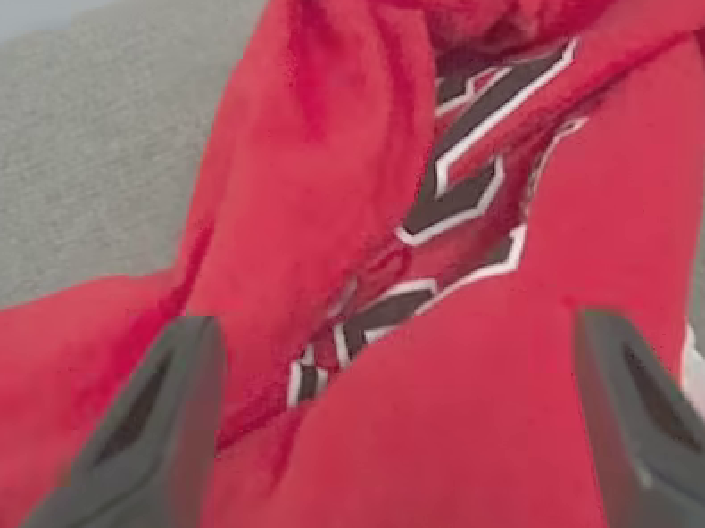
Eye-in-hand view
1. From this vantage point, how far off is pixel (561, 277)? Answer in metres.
approximately 0.177 metres
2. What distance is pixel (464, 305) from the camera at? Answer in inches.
approximately 6.9 inches
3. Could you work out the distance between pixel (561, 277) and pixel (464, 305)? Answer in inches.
approximately 0.8 inches
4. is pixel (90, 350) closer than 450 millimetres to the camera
yes
